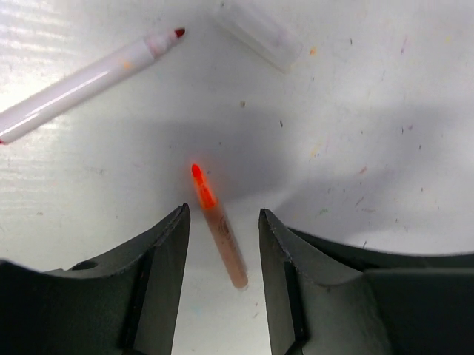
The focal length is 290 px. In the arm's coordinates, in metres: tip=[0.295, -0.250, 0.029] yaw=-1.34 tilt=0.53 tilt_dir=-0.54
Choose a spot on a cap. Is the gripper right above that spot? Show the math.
Cap: at (239, 16)
Where the gripper would land: (212, 194)
Error right in the picture ≈ 0.014 m
Error up in the picture ≈ 0.089 m
Picture right, in the arm's axes = (cos(yaw), sin(yaw)) = (cos(-1.34), sin(-1.34)) = (0.229, -0.973)
Picture up, in the arm's axes = (-sin(yaw), cos(yaw)) = (0.973, 0.229)
Move = error right * picture right + error up * picture up = 0.014 * (0.229, -0.973) + 0.089 * (0.973, 0.229) = (0.090, 0.007) m
Target = tip + move = (0.295, -0.250) + (0.090, 0.007) = (0.385, -0.243) m
Distance to move = sqrt(0.090^2 + 0.007^2) = 0.090 m
Lined up (within 0.02 m)? 0.090 >= 0.02, so no
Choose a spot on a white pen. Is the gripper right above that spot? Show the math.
White pen: at (24, 117)
Where the gripper would land: (212, 194)
Error right in the picture ≈ -0.076 m
Error up in the picture ≈ 0.055 m
Picture right, in the arm's axes = (cos(yaw), sin(yaw)) = (cos(-1.34), sin(-1.34)) = (0.229, -0.973)
Picture up, in the arm's axes = (-sin(yaw), cos(yaw)) = (0.973, 0.229)
Move = error right * picture right + error up * picture up = -0.076 * (0.229, -0.973) + 0.055 * (0.973, 0.229) = (0.036, 0.087) m
Target = tip + move = (0.295, -0.250) + (0.036, 0.087) = (0.331, -0.163) m
Distance to move = sqrt(0.036^2 + 0.087^2) = 0.094 m
Lined up (within 0.02 m)? 0.094 >= 0.02, so no
